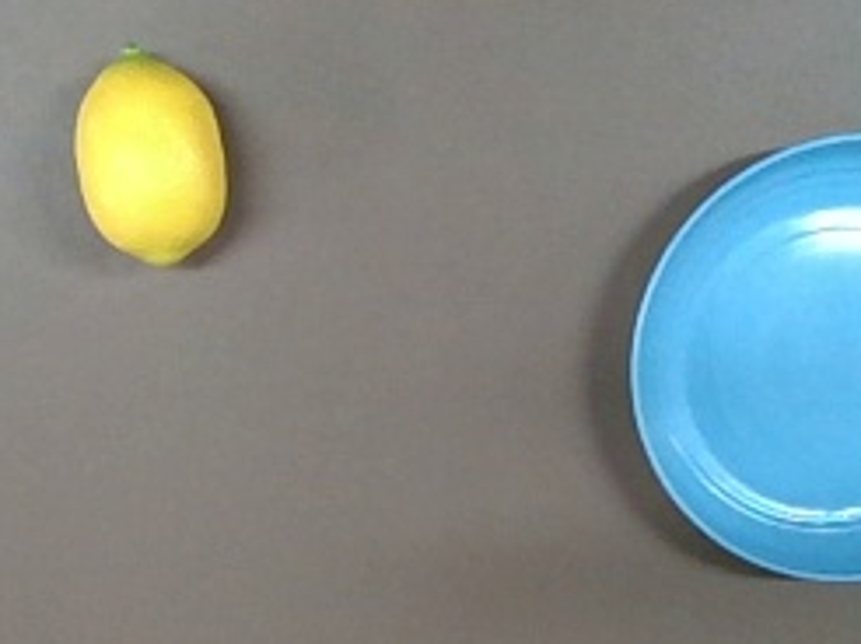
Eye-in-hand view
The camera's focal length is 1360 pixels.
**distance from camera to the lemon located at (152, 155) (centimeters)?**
approximately 54.9 cm

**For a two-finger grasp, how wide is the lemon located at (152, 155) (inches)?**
approximately 2.3 in

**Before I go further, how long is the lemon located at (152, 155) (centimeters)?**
approximately 8.5 cm

